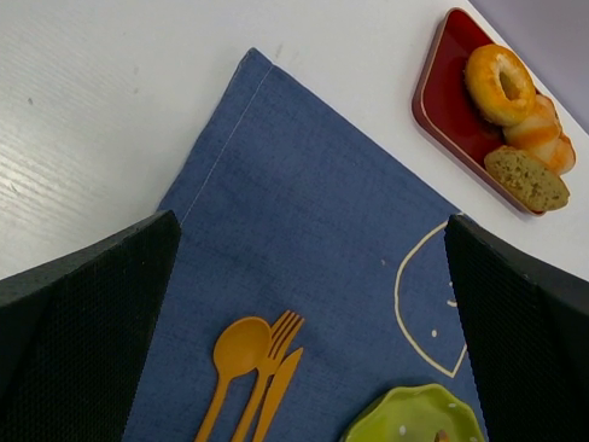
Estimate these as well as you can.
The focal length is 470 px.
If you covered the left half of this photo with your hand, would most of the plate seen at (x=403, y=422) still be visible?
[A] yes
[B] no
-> A
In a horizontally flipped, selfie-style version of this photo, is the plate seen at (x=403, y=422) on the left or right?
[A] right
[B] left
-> B
